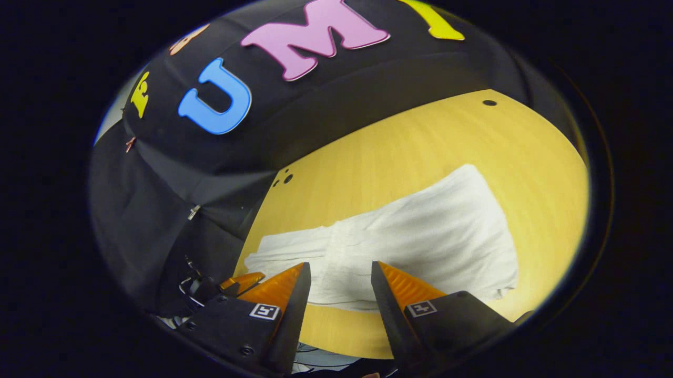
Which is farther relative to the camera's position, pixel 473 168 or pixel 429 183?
pixel 429 183

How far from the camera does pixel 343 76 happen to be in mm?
411

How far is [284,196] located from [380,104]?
0.57 m

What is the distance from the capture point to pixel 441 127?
1.265 ft

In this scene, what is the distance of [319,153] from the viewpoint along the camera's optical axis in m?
0.76

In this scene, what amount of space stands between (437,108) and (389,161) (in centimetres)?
32.8

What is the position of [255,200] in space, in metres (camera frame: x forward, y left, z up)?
(0.933, 0.493, -0.052)

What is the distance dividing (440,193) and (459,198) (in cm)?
3.7

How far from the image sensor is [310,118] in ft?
1.85

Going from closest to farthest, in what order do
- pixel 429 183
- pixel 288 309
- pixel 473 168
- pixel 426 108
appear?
pixel 288 309, pixel 473 168, pixel 429 183, pixel 426 108

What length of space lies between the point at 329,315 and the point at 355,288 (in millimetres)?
87

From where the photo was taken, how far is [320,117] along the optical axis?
1.856ft

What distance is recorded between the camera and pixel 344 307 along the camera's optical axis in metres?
0.23

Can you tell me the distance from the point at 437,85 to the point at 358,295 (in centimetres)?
73.4

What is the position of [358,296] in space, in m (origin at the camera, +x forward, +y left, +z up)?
(0.224, -0.034, -0.190)

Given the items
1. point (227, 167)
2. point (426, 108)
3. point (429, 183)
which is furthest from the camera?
point (227, 167)

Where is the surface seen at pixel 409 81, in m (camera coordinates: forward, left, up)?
(0.411, -0.246, 0.433)

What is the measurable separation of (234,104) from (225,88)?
86 millimetres

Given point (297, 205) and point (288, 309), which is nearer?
point (288, 309)

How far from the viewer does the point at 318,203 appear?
0.51 m

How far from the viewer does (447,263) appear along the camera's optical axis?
0.18m

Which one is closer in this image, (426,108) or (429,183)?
(429,183)

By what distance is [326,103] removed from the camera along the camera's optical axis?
0.51m
